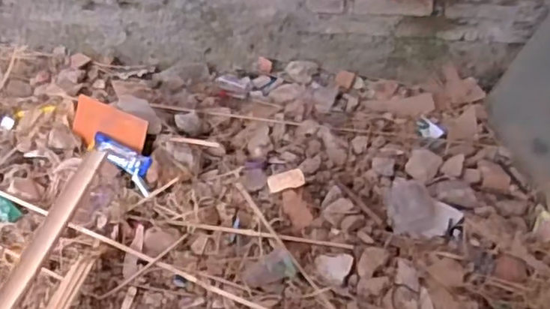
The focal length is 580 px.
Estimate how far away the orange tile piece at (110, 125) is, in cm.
127.6
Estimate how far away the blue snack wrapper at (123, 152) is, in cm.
123.8
